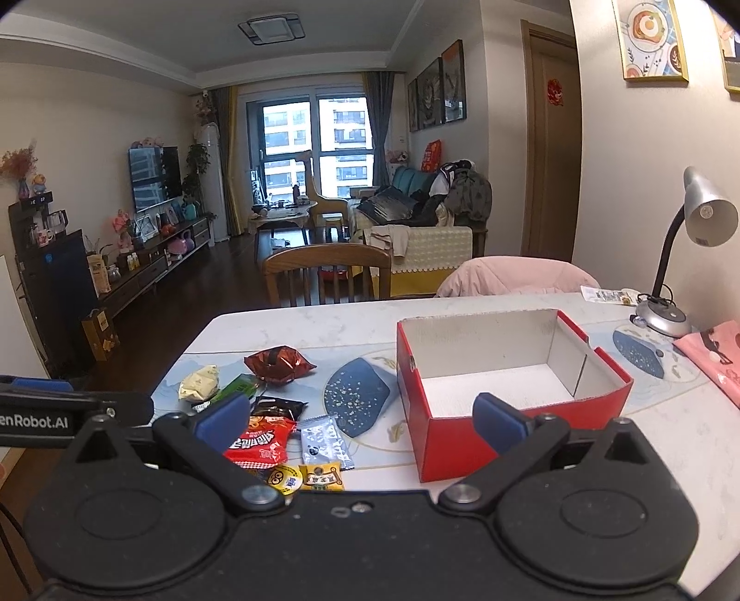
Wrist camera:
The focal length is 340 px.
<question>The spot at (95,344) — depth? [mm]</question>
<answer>1825mm from the camera.</answer>
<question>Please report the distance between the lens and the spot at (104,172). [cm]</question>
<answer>229.5cm.</answer>
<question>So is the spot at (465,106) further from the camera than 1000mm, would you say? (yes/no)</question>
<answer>yes</answer>
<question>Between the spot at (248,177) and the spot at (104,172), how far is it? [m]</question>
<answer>About 2.469m apart.</answer>
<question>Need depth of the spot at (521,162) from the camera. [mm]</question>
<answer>About 2015mm.</answer>
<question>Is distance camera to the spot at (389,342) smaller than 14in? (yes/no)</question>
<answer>no</answer>
